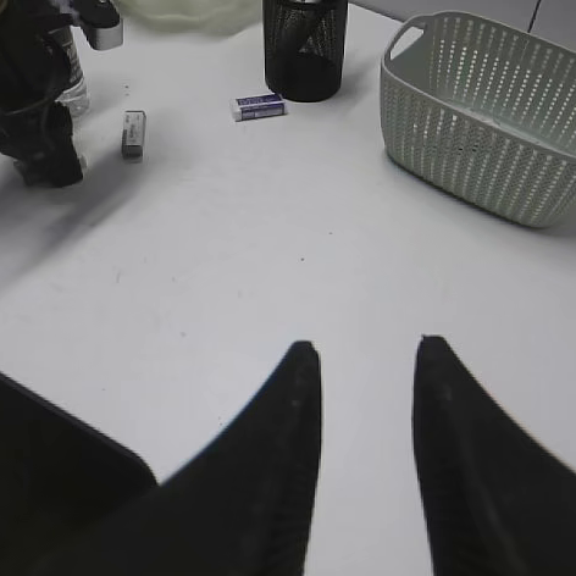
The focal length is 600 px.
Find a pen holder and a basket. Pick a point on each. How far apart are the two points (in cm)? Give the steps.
Pen holder: at (303, 32), depth ≈ 53.1 cm
Basket: at (498, 115), depth ≈ 59.4 cm
Offset across the image ≈ 19.4 cm
Depth offset = 59.4 - 53.1 = 6.3 cm
Total distance = √(offset across the image² + depth offset²) = √(19.4² + 6.3²) = 20.4 cm
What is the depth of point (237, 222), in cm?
47.2
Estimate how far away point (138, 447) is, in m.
0.352
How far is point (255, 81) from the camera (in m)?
0.594
